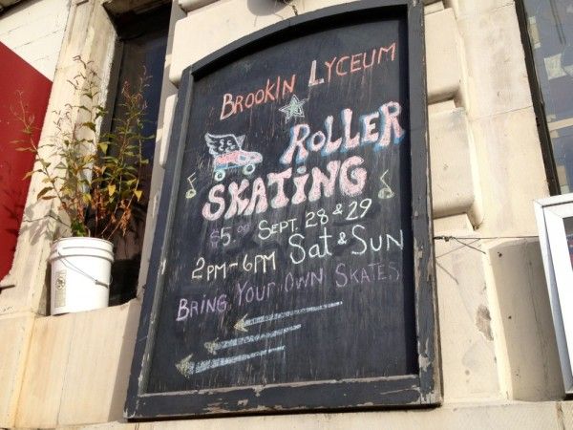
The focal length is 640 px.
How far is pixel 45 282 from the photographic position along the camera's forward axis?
3838 mm

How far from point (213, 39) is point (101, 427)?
2242 mm

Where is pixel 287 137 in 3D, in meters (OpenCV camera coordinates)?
(0.01, -0.38, 3.15)

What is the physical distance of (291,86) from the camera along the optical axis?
130 inches

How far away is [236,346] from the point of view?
274 centimetres

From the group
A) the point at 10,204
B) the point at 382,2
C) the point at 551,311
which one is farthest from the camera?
the point at 10,204

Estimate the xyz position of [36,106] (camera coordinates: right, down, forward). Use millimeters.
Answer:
(-1737, -754, 4477)

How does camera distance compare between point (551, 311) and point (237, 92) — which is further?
point (237, 92)

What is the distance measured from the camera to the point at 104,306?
364cm

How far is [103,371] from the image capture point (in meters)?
3.25

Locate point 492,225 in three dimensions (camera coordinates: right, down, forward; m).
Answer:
(0.88, 0.04, 2.77)

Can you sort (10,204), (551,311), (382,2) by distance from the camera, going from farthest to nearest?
(10,204)
(382,2)
(551,311)

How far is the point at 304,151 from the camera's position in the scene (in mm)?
3055

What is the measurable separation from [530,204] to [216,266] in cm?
142

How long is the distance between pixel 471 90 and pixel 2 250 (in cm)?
289

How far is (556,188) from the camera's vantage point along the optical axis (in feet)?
9.44

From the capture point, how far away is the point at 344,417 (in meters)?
2.38

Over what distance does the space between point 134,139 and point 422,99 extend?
2.31 m

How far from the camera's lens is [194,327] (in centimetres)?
289

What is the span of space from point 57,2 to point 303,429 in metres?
4.21

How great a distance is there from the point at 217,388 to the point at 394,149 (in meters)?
1.26

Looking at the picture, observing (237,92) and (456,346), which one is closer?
(456,346)

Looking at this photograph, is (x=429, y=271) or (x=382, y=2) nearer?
(x=429, y=271)
